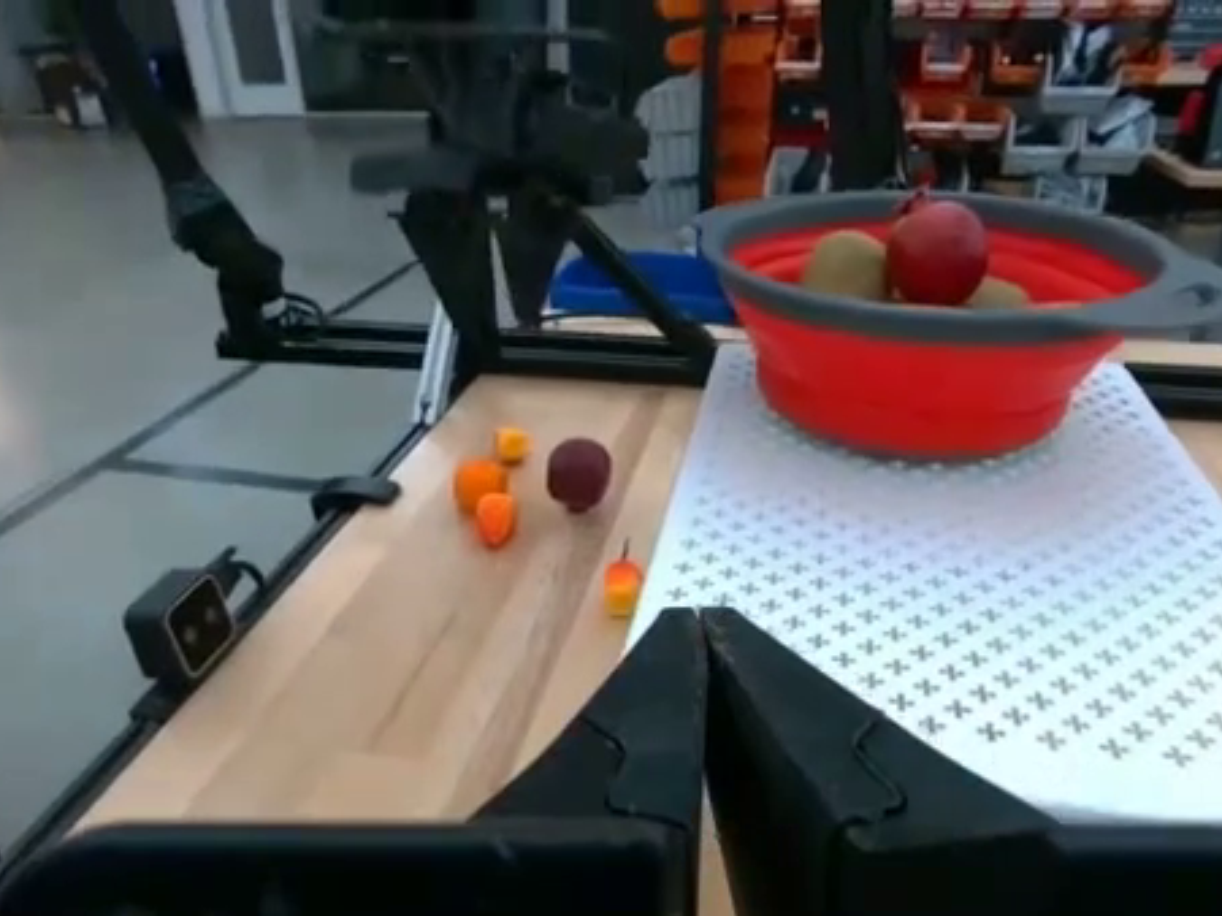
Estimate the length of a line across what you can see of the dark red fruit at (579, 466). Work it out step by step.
Real span ≈ 4.8 cm
Edge pixels: (579, 440), (579, 510)
Apparent span = 510 - 440 = 70 px
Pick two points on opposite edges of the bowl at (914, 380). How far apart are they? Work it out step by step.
Real span ≈ 16.7 cm
Edge pixels: (743, 325), (1212, 325)
Apparent span = 1212 - 743 = 469 px
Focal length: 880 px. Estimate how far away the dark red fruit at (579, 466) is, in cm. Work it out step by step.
Depth = focal length * real span / apparent span = 880 * 4.8 / 70 = 60.3 cm
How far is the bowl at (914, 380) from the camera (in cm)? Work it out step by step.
Depth = focal length * real span / apparent span = 880 * 16.7 / 469 = 31.3 cm
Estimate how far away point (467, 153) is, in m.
0.448
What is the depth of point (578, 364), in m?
0.825
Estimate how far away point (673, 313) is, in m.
0.787
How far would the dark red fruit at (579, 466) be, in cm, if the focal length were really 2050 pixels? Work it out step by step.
Depth = focal length * real span / apparent span = 2050 * 4.8 / 70 = 140.6 cm
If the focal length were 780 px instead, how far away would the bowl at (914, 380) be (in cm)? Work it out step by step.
Depth = focal length * real span / apparent span = 780 * 16.7 / 469 = 27.8 cm
